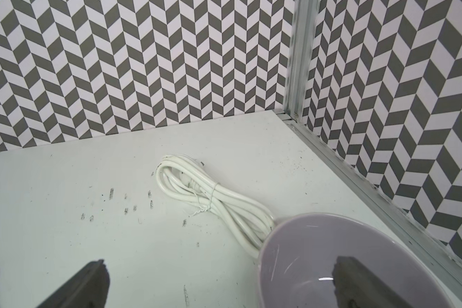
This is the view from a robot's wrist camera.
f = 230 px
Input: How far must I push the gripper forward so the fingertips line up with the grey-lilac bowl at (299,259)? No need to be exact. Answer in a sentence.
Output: Measured along the approach axis, the fingertips are short of the grey-lilac bowl at (299,259) by 3 in.
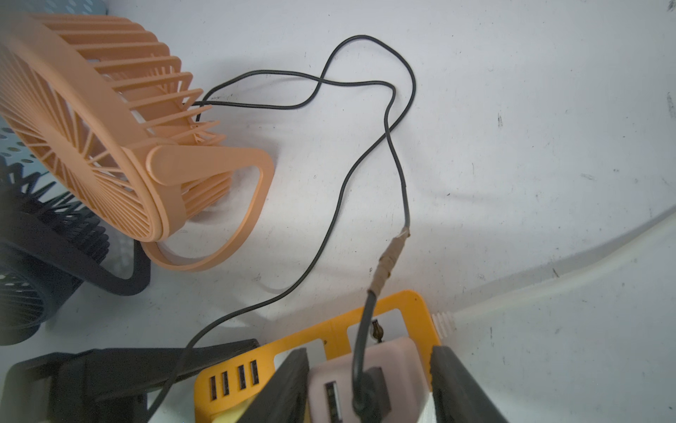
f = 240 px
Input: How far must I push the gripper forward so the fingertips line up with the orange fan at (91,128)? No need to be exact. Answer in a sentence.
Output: Measured along the approach axis, the fingertips are short of the orange fan at (91,128) by 2 in.
